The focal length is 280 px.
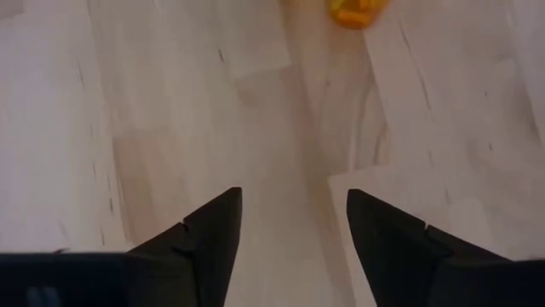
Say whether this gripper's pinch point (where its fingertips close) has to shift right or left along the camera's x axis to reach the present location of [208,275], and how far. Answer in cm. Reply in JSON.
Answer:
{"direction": "left", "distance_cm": 2.6}

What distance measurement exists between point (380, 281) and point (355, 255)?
0.108 meters

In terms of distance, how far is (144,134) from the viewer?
19.4 cm

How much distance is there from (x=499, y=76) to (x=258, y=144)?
16.9cm

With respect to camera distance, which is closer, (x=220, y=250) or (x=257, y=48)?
(x=220, y=250)

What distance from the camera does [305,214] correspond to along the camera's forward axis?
0.187 m

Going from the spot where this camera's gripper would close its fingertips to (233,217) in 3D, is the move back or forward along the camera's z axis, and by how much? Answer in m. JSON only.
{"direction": "back", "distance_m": 0.018}

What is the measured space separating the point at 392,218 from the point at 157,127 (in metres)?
0.169

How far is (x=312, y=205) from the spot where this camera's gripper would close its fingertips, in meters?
0.080

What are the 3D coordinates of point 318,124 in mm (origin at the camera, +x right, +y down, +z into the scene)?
(30, -22, 189)

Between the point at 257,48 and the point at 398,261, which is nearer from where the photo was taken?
the point at 398,261

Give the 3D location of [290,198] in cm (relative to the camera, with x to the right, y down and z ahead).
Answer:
(1.1, 2.8, 18.8)

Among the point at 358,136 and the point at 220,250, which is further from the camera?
the point at 358,136

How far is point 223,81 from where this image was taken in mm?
193

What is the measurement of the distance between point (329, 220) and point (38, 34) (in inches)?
9.83

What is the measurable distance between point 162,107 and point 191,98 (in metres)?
0.022

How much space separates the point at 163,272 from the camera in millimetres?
46

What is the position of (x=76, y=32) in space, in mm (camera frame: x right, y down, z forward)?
(-145, -90, 200)

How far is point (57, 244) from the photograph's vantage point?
194mm

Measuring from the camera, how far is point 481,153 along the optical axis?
0.183 meters

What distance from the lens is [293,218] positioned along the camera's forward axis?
187 mm

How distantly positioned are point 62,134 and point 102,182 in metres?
0.046

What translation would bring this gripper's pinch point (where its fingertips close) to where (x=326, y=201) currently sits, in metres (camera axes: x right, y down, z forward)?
(0.025, 0.011, 0.077)

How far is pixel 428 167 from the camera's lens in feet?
0.604

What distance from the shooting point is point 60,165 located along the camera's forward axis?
0.196 meters
